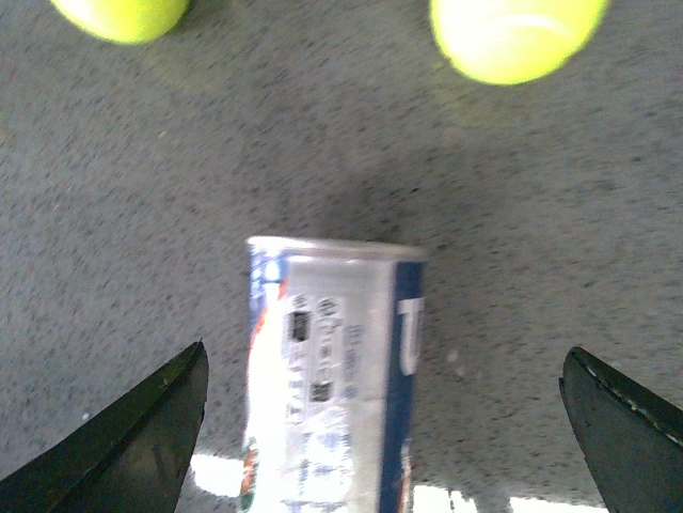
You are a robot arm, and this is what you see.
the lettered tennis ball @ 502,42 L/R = right
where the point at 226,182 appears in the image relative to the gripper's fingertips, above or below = above
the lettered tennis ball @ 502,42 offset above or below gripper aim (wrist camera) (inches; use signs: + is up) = +2.4
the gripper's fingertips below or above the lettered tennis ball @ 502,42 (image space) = below
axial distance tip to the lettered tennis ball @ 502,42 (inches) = 4.1
